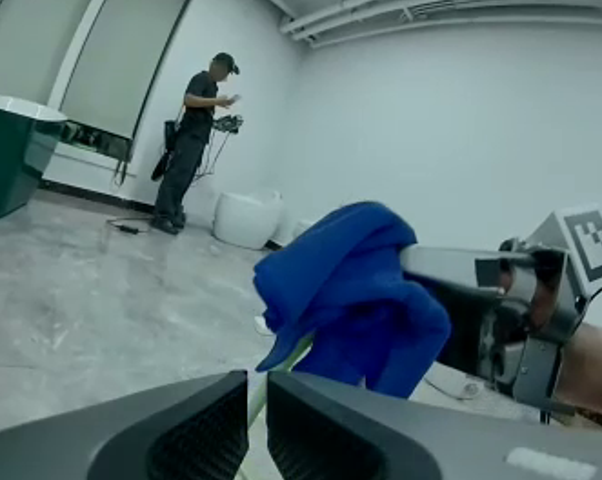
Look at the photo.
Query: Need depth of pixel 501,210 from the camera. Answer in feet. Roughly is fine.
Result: about 5 feet
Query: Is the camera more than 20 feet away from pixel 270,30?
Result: nope
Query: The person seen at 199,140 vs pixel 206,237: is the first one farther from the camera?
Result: nope
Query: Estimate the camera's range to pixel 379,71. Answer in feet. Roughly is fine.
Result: about 8 feet
